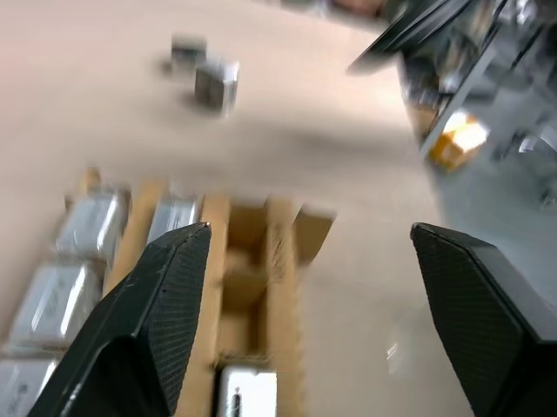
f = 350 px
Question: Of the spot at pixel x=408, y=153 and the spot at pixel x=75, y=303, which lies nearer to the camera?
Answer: the spot at pixel x=75, y=303

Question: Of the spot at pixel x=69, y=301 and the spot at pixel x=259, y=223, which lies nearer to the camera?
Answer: the spot at pixel x=69, y=301

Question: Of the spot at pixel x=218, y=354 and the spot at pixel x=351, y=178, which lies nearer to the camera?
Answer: the spot at pixel x=218, y=354

